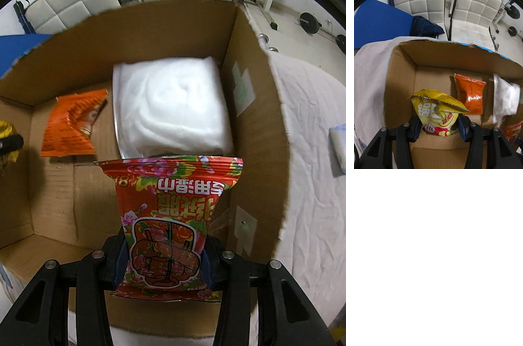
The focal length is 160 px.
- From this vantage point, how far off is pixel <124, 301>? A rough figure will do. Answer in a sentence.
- Pixel <124, 301> sits about 11 cm away.
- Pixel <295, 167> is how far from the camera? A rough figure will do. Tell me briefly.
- 6 cm or so.
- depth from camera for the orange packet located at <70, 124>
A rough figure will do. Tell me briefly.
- Estimated at 14 cm.
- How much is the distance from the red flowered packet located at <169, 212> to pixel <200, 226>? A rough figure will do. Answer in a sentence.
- I'd say 2 cm.
